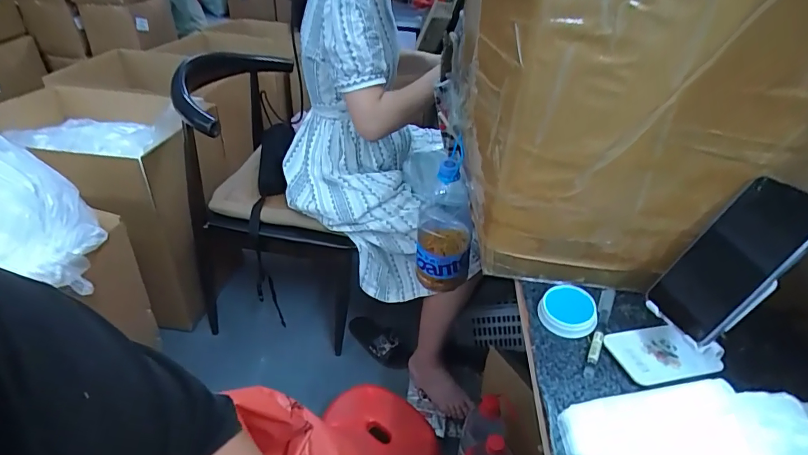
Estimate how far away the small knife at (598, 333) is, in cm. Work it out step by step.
Opposite edges: (609, 289), (587, 378)
Actual span across the line of sight: about 10.4 cm
Apparent span = sqrt((609 - 587)^2 + (378 - 289)^2) = 92 px
Focal length: about 440 px
Distance from the camera = focal length * actual span / apparent span = 440 * 10.4 / 92 = 49.7 cm
